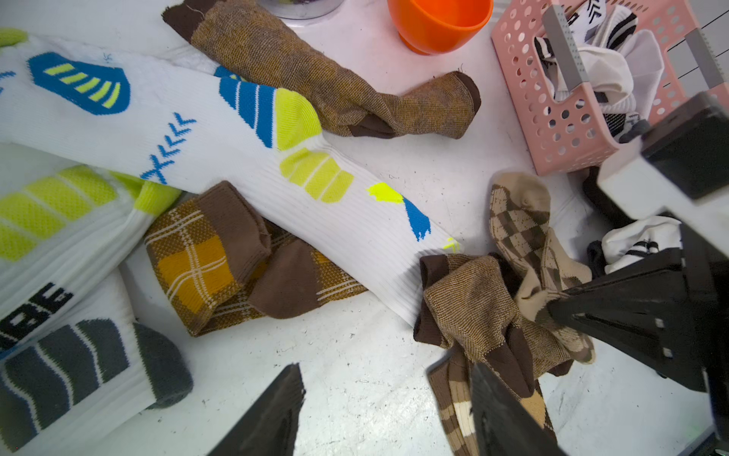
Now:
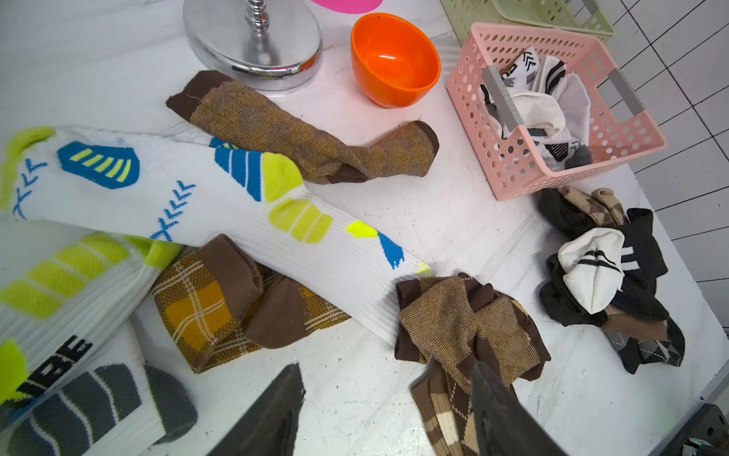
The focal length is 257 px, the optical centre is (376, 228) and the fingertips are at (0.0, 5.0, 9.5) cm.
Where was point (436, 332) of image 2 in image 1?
[465, 316]
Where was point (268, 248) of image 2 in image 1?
[278, 203]
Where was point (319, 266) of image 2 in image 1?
[336, 229]
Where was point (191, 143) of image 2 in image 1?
[192, 69]
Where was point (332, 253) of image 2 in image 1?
[351, 216]
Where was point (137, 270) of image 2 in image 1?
[125, 214]
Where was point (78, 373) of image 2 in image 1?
[58, 326]
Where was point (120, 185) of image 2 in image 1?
[106, 111]
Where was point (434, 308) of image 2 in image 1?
[464, 289]
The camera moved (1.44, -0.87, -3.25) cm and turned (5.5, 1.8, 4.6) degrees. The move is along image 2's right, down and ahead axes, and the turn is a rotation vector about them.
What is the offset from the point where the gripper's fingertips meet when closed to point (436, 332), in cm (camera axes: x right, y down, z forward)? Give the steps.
Same point in image 1: (465, 316)
Lens distortion: small
Without the rotation = (465, 316) rotated by (-5.5, -1.8, -4.6) degrees = (467, 336)
Disparity in x = 467 - 436 = 31 px
Pixels from centre = 467 - 376 = 91 px
Depth = (focal length * move right - pixels from centre * move ahead) / disparity = (257 * 1.44 - 91 * (-3.25)) / 31 = (370.08 - (-295.75)) / 31 = 665.83 / 31 = 21.5 cm
Right of the camera ≈ 5.0 cm
Down from the camera ≈ 8.1 cm
From the fingertips = (right, down, depth) - fingertips = (5.0, 8.1, 21.5) - (0.0, 5.0, 9.5) = (5.0, 3.1, 12.0) cm
Is that point where the fingertips would close? no
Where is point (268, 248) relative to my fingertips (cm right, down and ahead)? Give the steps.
Same point in image 1: (278, 203)
Lens distortion: small, but non-square pixels can throw off triangulation
Estimated depth ≈ 21.0 cm
Right of the camera ≈ -8.9 cm
Down from the camera ≈ 1.5 cm
From the fingertips = (right, down, depth) - fingertips = (-8.9, 1.5, 21.0) - (0.0, 5.0, 9.5) = (-8.9, -3.5, 11.5) cm
Is that point where the fingertips would close? no
